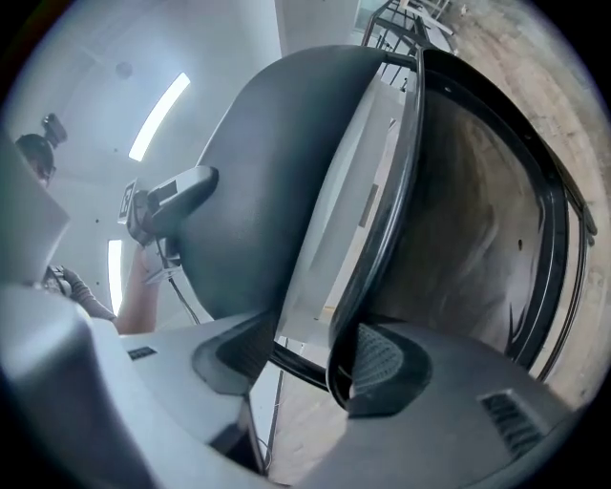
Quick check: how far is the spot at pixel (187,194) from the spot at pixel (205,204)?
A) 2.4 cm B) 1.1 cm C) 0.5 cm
A
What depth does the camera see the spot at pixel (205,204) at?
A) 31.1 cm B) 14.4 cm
B
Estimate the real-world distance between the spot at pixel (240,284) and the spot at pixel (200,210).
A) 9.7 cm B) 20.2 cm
A
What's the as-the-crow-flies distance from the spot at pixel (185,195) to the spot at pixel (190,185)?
1.2 cm.
